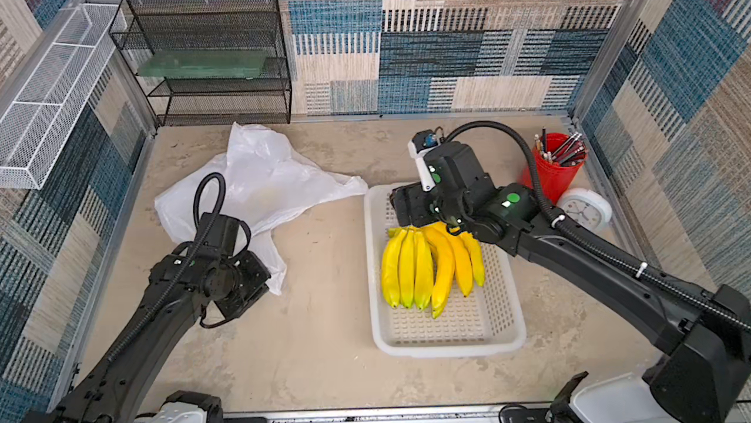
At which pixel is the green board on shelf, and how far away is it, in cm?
(238, 65), 108.9 cm
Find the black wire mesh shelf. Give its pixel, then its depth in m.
(203, 58), 1.077 m
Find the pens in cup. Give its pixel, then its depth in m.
(573, 150), 0.965 m
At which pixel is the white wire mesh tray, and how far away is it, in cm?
(59, 106), 72.1 cm
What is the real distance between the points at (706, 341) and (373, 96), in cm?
92.6
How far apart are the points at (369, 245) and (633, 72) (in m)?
0.743
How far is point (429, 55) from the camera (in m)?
1.134
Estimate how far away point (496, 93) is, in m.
1.235
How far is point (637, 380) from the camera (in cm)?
51.3
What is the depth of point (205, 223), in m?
0.663
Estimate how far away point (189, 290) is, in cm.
55.8
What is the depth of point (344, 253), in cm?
96.3
